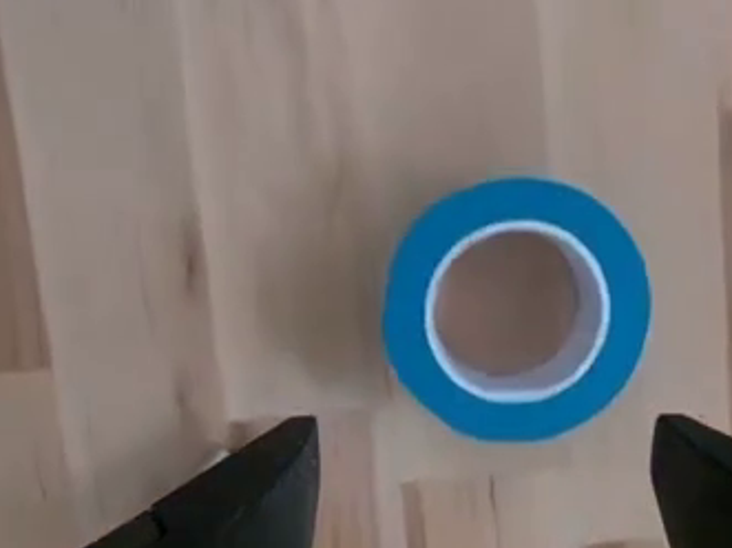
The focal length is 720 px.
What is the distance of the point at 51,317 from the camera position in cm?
19.3

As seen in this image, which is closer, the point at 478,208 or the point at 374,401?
the point at 478,208

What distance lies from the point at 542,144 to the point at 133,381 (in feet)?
0.40

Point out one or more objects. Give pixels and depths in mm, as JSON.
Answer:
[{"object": "blue tape roll", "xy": [520, 308], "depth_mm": 185}]

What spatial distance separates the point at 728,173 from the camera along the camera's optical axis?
179 millimetres

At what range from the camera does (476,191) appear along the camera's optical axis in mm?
161

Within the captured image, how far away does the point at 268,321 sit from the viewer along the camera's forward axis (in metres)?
0.19

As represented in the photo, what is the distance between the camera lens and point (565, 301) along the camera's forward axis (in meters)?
0.18

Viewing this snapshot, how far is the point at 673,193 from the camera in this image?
0.18m

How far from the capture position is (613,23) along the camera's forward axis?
17.9cm

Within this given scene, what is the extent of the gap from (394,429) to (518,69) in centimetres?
9.8

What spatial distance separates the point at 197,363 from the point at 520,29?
0.12m

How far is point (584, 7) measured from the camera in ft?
0.59

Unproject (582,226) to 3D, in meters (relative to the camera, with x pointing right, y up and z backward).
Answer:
(0.049, 0.011, -0.159)

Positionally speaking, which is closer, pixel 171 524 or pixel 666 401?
pixel 171 524

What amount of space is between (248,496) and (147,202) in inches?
5.01

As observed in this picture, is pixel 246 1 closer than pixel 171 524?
No

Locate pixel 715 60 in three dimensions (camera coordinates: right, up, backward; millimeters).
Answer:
(89, 54, -178)
